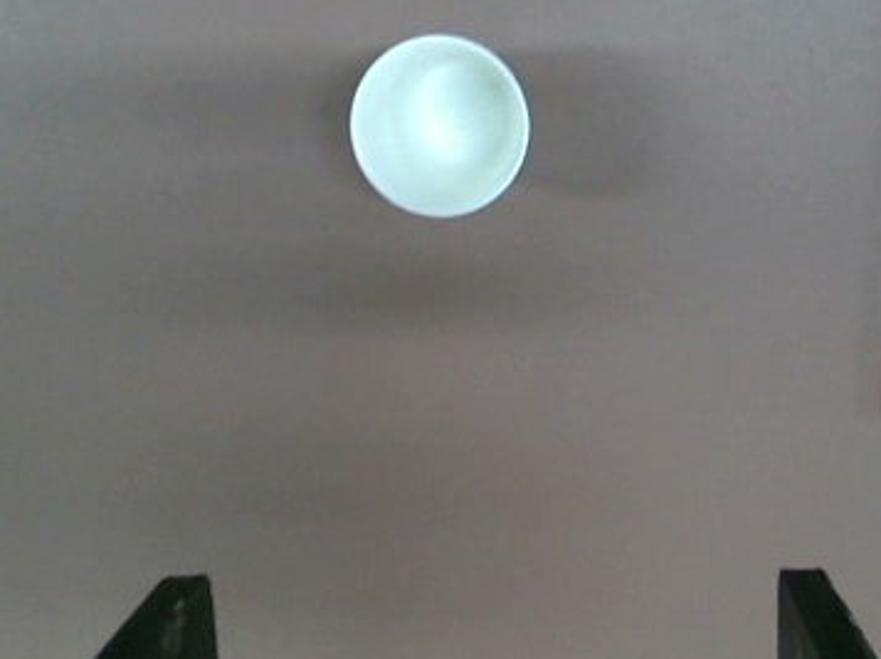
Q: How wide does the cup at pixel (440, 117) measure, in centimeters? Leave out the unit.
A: 7.7
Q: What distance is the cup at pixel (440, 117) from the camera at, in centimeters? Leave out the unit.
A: 44.5
